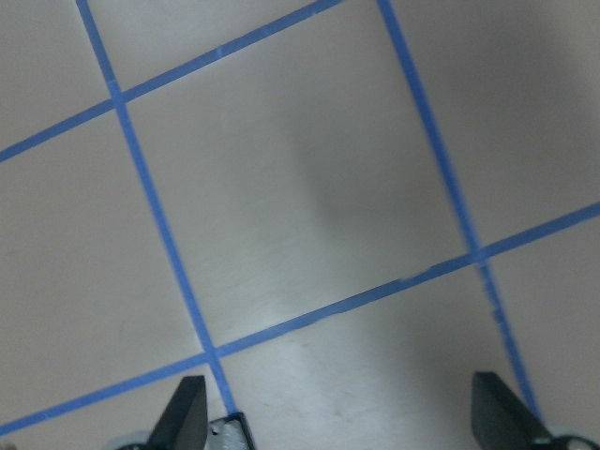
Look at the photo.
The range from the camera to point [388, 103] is 35.8 cm.
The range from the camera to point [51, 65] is 39.0 cm.
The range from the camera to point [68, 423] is 40.1 cm.
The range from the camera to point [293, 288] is 37.3 cm.
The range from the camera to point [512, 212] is 35.1 cm.
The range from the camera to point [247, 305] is 37.8 cm.
